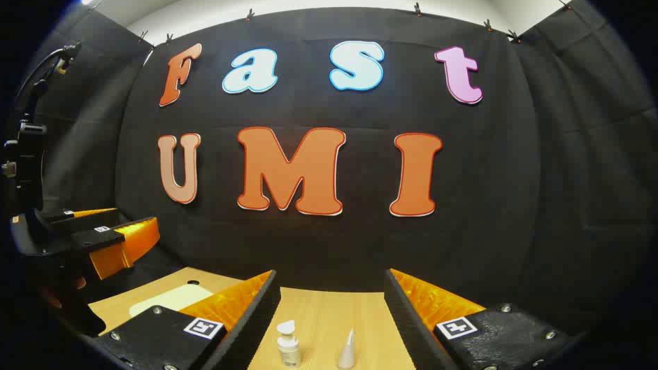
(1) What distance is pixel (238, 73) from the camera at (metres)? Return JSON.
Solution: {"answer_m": 0.71}
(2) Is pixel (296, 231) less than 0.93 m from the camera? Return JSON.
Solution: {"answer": true}
